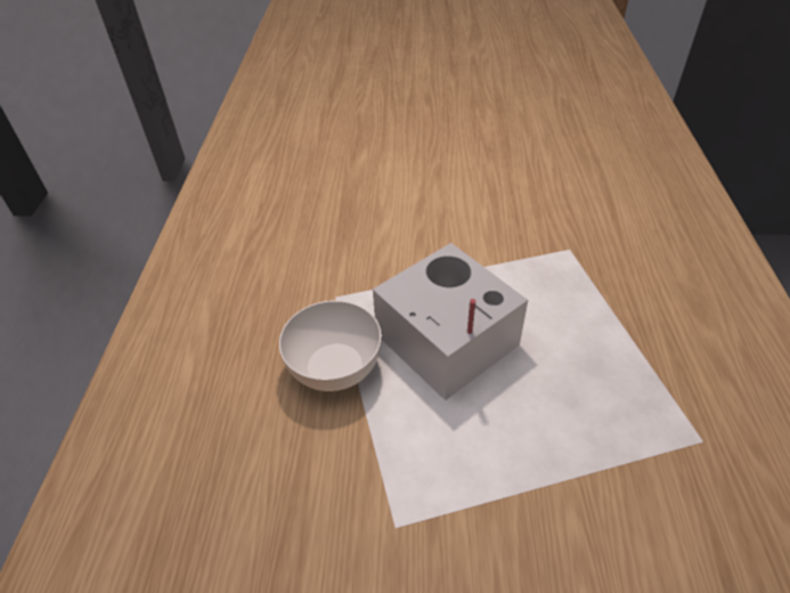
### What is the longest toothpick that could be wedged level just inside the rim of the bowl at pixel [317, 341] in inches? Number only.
4.1

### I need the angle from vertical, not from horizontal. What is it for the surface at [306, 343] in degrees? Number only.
39

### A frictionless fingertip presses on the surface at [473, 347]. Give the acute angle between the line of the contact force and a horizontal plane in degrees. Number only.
1

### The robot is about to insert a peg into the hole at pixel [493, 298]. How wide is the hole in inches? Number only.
0.9

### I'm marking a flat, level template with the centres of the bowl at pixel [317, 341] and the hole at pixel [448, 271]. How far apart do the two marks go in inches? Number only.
5.8

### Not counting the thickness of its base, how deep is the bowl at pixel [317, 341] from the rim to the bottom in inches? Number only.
1.9

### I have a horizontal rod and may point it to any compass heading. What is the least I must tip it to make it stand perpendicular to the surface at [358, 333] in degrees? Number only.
35

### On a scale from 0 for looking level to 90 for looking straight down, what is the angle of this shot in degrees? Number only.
47

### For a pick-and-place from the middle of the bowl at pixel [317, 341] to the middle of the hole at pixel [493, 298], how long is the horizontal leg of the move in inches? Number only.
6.9

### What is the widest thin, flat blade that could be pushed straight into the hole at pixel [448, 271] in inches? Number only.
2.0

